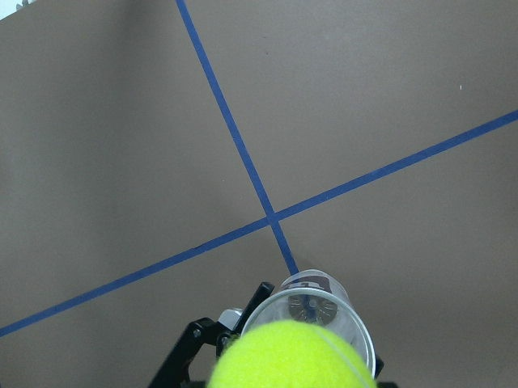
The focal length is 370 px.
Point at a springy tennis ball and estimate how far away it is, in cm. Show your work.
Location: (283, 353)
Edge pixels: (222, 354), (357, 354)
Size in pixels = 357 - 222 = 135 px
Physical size ≈ 5.5 cm
Depth = focal length * physical size / size in pixels = 370 * 5.5 / 135 = 15.1 cm
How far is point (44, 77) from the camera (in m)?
0.492
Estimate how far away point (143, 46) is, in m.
0.474
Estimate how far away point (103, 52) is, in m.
0.482
